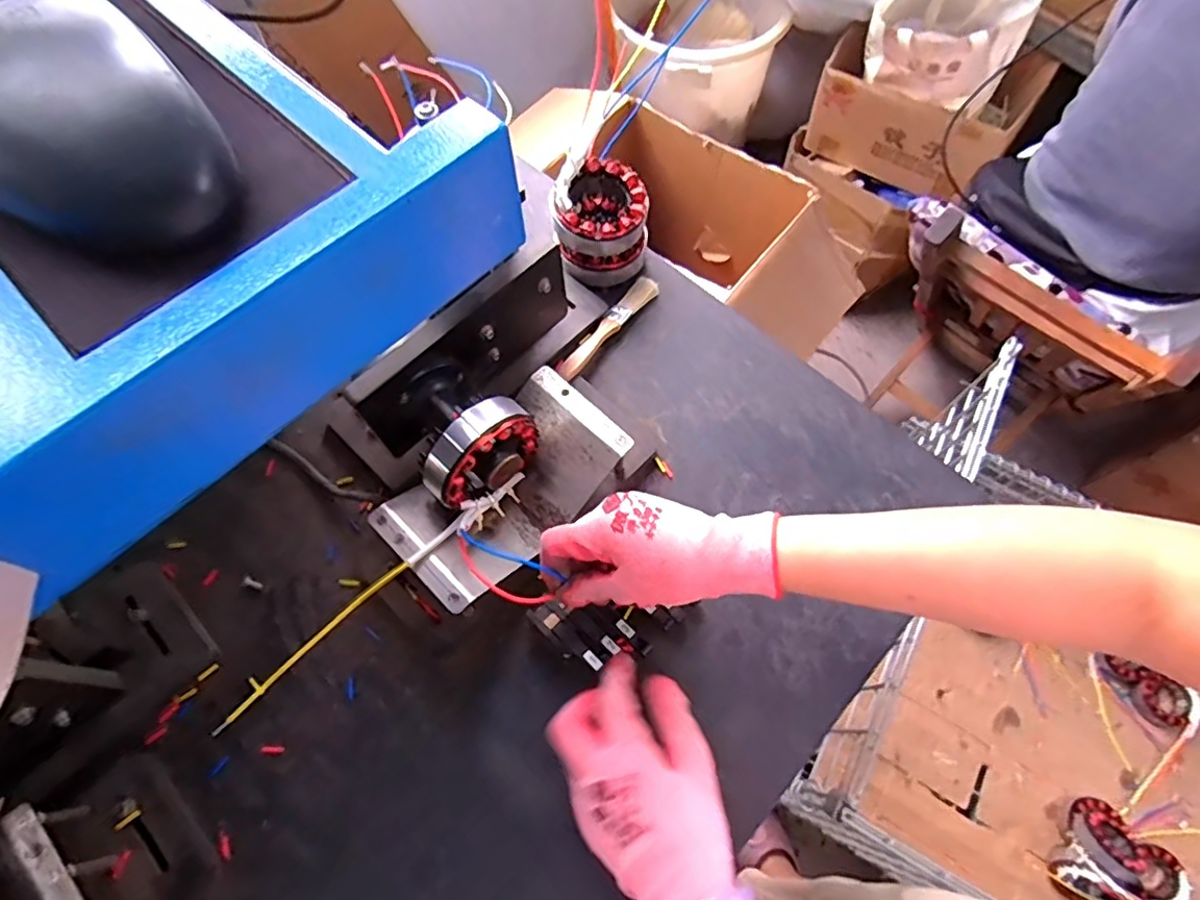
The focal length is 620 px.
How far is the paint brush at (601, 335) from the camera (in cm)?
58.3
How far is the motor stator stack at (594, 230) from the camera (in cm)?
58.7
